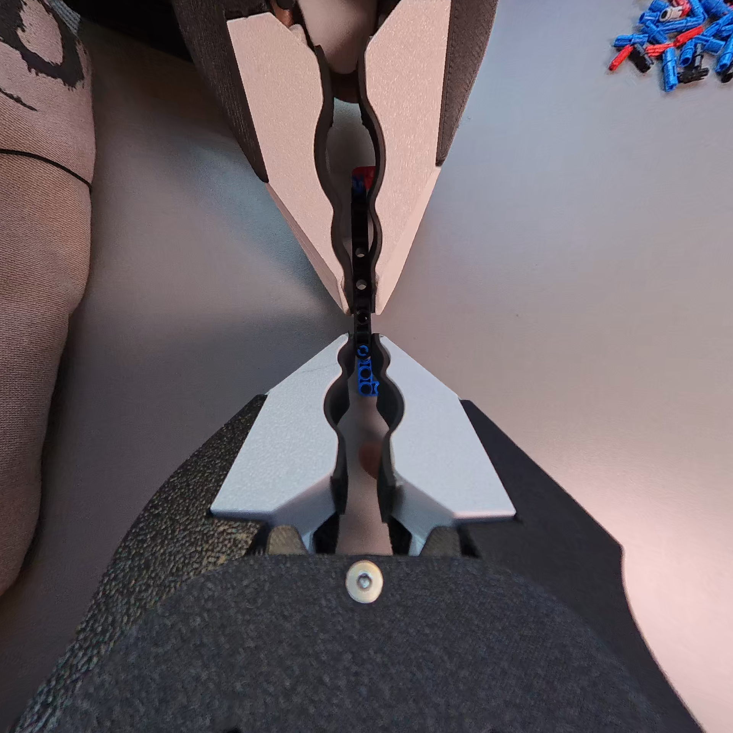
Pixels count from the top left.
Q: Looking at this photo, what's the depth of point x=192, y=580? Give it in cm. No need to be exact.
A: 5 cm
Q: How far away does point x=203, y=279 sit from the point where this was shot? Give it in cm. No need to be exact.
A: 17 cm
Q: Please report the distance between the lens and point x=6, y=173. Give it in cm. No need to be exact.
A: 14 cm
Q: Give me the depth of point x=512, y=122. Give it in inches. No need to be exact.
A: 7 in
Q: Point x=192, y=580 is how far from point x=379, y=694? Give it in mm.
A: 35 mm
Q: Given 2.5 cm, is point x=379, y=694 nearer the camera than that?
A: no
